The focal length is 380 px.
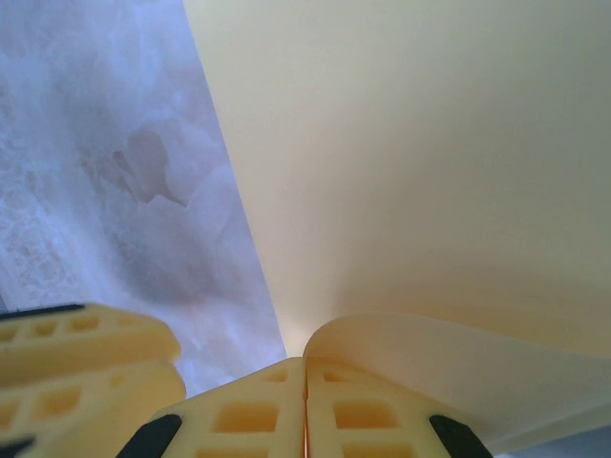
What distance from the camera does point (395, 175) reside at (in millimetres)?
73

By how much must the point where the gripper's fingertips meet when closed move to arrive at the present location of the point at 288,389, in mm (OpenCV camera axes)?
(-4, -5, -21)

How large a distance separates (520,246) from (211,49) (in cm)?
8.2

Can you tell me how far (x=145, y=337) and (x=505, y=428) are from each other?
9.6 centimetres

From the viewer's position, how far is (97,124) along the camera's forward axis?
0.144 m

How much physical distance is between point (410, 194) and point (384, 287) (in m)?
0.023

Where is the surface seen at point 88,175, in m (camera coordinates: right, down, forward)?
(-0.098, -0.026, 0.168)

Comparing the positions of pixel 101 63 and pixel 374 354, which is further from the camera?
pixel 101 63

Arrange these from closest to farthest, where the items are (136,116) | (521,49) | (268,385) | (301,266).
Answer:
(521,49) → (268,385) → (301,266) → (136,116)

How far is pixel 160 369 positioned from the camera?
10.7cm

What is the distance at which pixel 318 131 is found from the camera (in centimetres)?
8.1

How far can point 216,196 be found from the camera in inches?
4.42

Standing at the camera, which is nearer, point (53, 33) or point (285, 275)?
point (285, 275)

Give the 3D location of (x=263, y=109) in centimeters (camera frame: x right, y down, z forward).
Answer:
(-1.0, -2.9, 8.8)

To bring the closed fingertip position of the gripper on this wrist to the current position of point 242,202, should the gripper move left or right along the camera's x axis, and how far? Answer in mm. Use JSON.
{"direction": "left", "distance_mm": 18}

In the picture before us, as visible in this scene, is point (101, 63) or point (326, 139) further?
point (101, 63)

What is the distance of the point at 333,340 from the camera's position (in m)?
0.088

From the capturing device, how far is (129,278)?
180 mm

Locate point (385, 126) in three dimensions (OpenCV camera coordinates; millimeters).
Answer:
(15, -20, 71)

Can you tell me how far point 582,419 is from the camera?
0.065 metres

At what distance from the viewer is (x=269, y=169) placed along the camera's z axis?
0.094m

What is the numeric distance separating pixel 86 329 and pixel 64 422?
0.116 ft

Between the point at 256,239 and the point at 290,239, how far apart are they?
0.045ft

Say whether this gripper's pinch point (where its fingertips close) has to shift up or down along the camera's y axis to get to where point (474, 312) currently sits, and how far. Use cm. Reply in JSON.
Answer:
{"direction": "up", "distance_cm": 2.0}

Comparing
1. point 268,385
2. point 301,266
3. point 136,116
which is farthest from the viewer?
point 136,116

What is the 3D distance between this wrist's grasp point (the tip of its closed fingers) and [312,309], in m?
0.017
